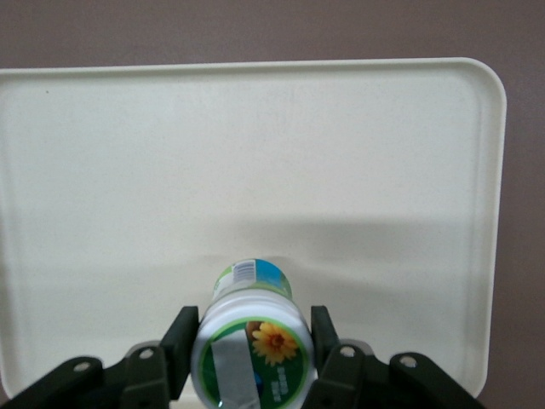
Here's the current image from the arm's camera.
Q1. What's the extra depth of the point at (351, 192) beyond the green gum at (249, 345)?
A: 8.5 inches
B: 2.4 inches
C: 4.5 inches
A1. C

Q2. Let me know the depth of the point at (220, 100).
A: 3.1 inches
B: 5.4 inches
C: 9.5 inches
A2. C

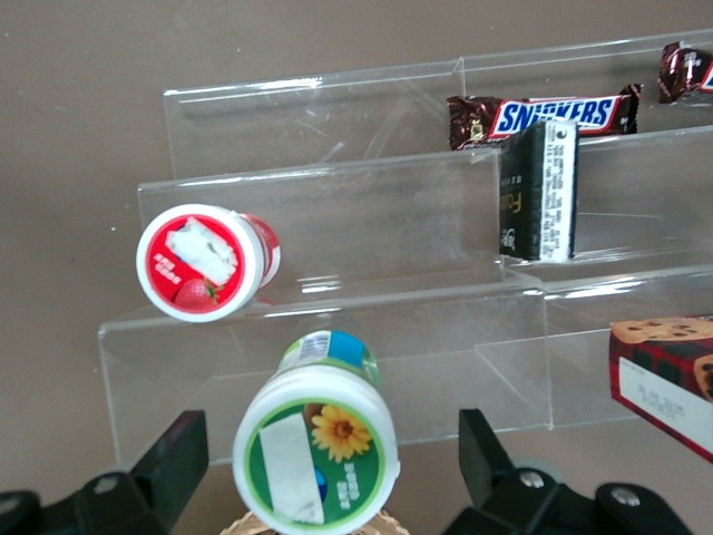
Q3. What's the extra depth of the point at (133, 424) beyond the green gum at (318, 461)?
A: 6.5 inches
B: 4.7 inches
C: 3.3 inches
D: 2.4 inches
A3. C

Q4. Let me know the depth of the point at (507, 44).
A: 3.2 inches
B: 6.7 inches
C: 14.0 inches
A4. C

